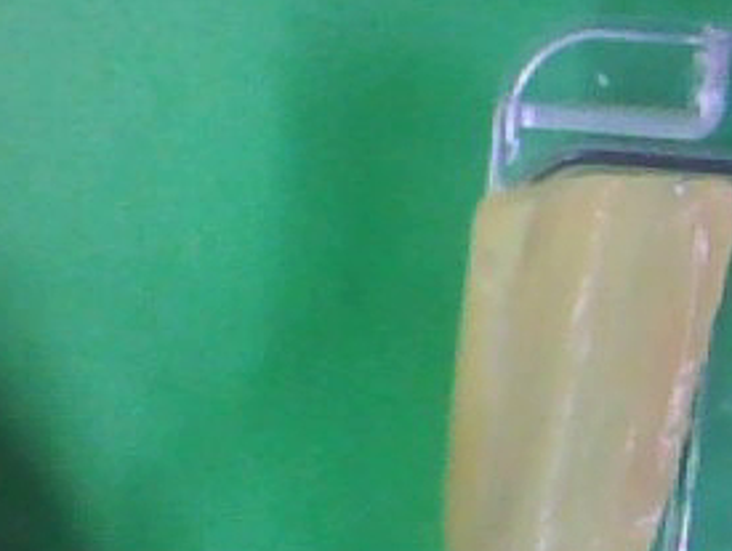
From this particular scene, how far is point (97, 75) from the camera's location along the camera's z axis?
0.619 ft

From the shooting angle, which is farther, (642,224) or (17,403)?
(17,403)

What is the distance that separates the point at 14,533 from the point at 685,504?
0.326ft

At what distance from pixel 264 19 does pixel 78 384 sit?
6.0 centimetres

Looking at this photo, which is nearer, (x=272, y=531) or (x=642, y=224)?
(x=642, y=224)

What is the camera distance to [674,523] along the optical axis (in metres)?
0.188

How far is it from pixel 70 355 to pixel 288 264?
0.117 ft

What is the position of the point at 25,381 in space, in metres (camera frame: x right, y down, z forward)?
(-0.050, 0.016, 0.197)

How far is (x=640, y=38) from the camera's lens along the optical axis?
0.588 feet

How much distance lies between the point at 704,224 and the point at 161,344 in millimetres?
79

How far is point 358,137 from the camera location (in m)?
0.185

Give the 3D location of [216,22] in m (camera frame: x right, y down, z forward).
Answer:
(-0.021, -0.035, 0.185)

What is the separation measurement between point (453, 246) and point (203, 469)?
0.050m

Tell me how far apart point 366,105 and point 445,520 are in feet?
0.193

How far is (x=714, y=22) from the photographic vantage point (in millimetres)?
179

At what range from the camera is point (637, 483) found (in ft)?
0.598

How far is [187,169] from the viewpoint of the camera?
18.9 centimetres

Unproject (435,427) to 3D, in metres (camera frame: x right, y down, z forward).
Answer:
(0.010, 0.022, 0.190)

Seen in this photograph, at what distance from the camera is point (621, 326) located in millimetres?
172

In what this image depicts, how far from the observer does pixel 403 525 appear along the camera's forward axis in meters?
0.193
